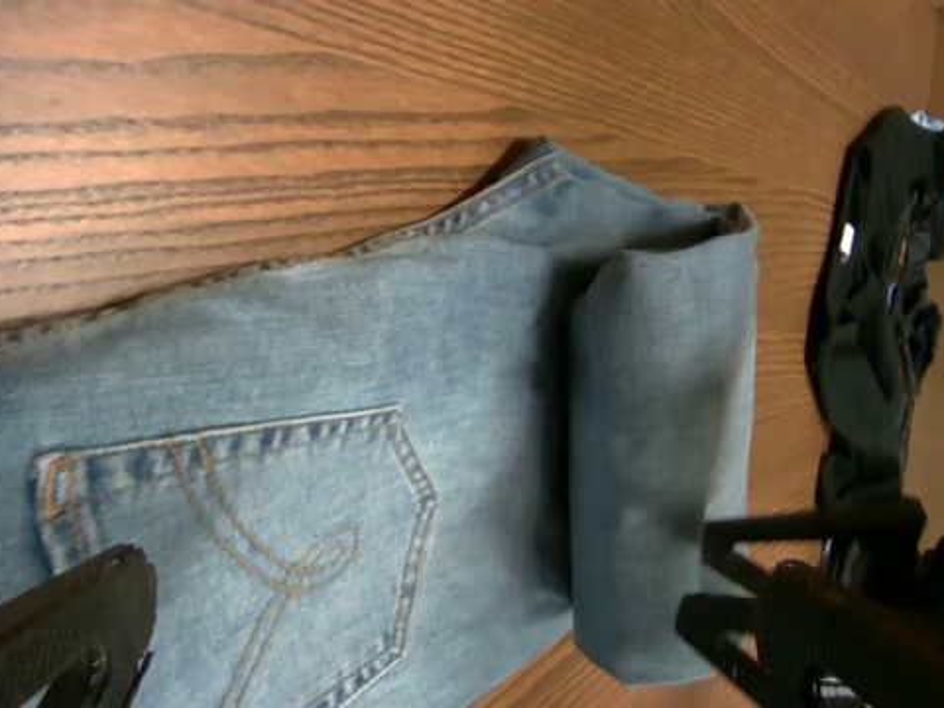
Prompt: How much do the fingers need to go left or right to get in line with the jeans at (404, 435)?
Response: 0.8 inches left

Prompt: Distance the end effector must still advance to come level with the jeans?
Response: around 5.3 inches

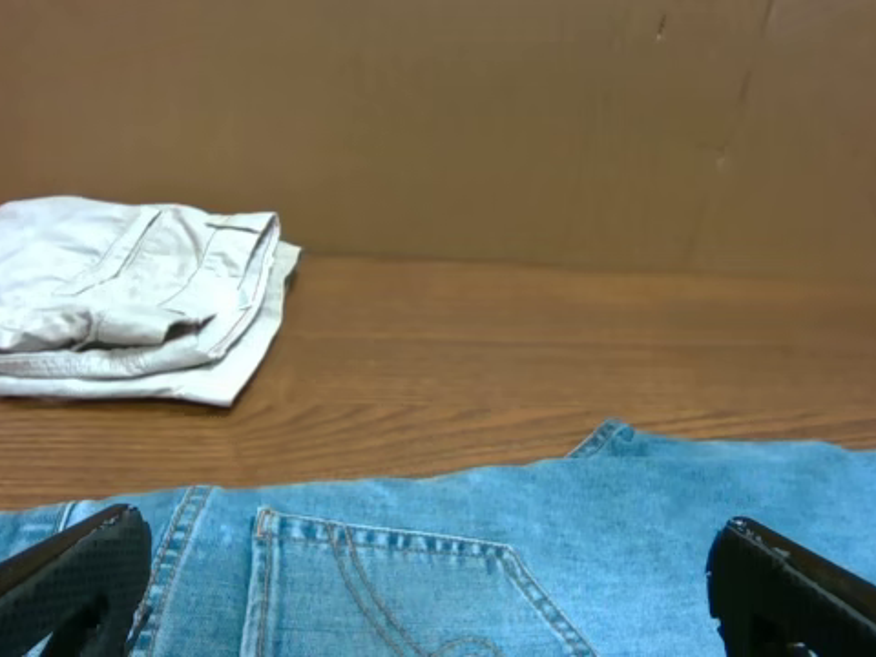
Prompt: How much do the fingers need to go left or right to get in line with the jeans at (531, 559)?
Response: 2.0 inches right

Prompt: Distance the end effector must still advance to come level with the jeans at (531, 559)?
Response: around 5.8 inches

